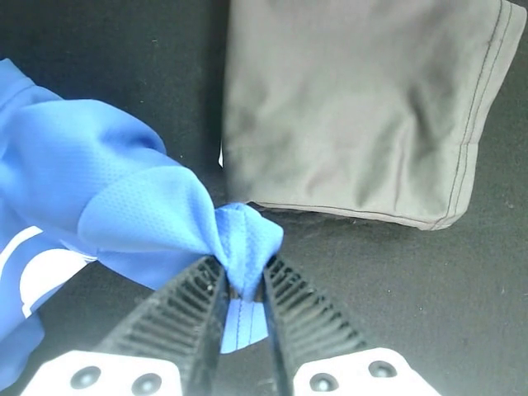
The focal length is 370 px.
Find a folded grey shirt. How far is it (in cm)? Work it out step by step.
Position in the image: (355, 107)
Edges: (224, 103), (486, 116)
Size in the image = sqrt((486 - 224)^2 + (116 - 103)^2) = 262 px
Actual size ≈ 18.8 cm
Distance from the camera = focal length * actual size / size in the image = 370 * 18.8 / 262 = 26.5 cm
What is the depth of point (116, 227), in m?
0.124
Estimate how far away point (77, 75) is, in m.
0.257
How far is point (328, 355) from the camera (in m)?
0.084
